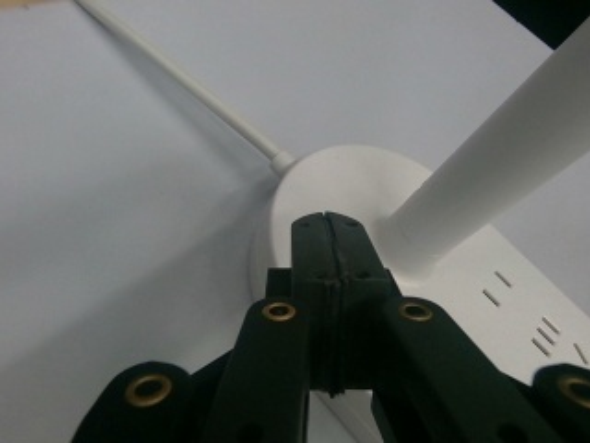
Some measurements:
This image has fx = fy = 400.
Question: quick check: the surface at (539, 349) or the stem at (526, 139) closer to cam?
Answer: stem at (526, 139)

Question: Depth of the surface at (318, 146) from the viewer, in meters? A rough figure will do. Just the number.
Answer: 0.21

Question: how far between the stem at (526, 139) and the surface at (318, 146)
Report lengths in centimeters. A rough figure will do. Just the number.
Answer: 12

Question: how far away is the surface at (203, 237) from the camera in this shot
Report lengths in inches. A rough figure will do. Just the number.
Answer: 6

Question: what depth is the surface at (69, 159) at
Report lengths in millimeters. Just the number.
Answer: 153

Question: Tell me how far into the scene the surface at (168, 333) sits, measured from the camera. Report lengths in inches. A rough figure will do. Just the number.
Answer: 5

